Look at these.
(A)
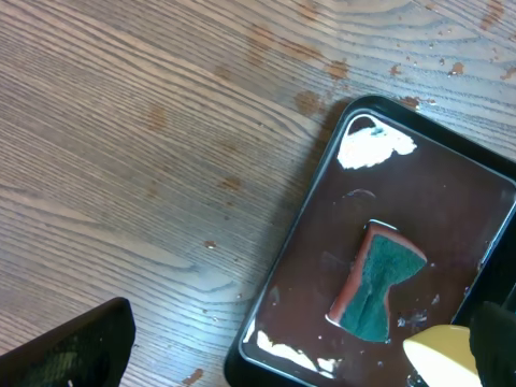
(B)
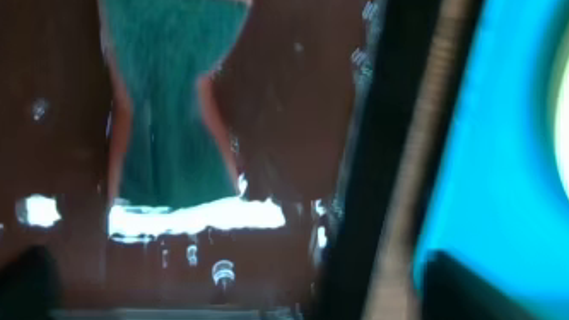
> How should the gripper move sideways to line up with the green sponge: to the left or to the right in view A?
right
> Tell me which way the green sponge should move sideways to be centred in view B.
right
